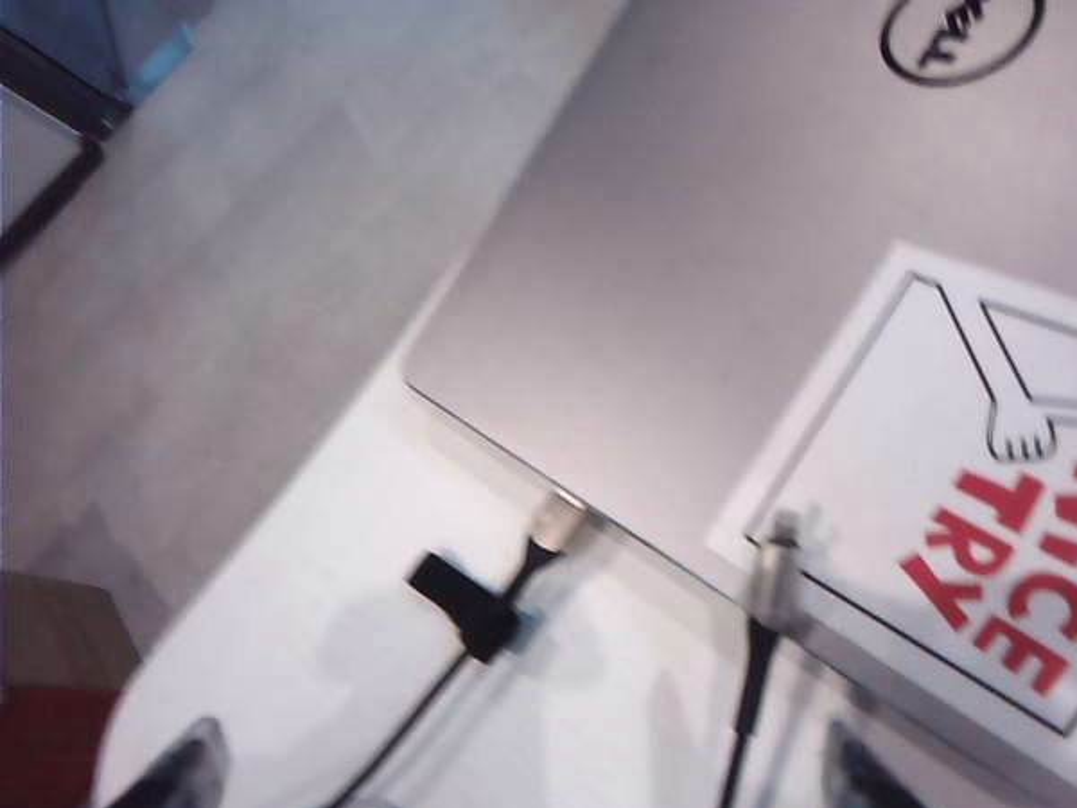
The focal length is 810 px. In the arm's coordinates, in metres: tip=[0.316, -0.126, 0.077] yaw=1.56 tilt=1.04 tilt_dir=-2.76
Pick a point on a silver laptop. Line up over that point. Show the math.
Silver laptop: pixel (812, 264)
Going straight down, the gripper lands at: (809, 783)
Gap right in the picture ≈ 0.015 m
Gap up in the picture ≈ 0.126 m
Picture right, in the arm's axes = (cos(yaw), sin(yaw)) = (cos(1.56), sin(1.56)) = (0.011, 1.000)
Picture up, in the arm's axes = (-sin(yaw), cos(yaw)) = (-1.000, 0.011)
Move = gap right · picture right + gap up · picture up = 0.015 · (0.011, 1.000) + 0.126 · (-1.000, 0.011) = (-0.126, 0.016) m
New position = tip + move = (0.316, -0.126) + (-0.126, 0.016) = (0.190, -0.110) m
Distance to move = √((-0.126)² + 0.016²) = 0.127 m
Lined up already (within 0.02 m)? 0.127 ≥ 0.02, so no
